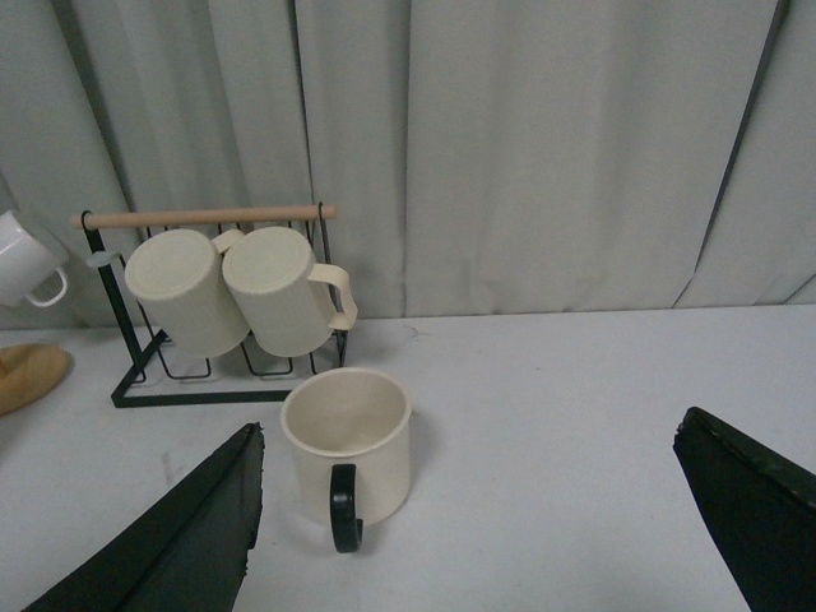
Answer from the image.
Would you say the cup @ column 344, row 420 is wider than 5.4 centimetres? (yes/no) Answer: yes
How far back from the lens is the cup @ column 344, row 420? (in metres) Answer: about 0.440 metres
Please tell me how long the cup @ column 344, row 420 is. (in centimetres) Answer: about 12.0 centimetres
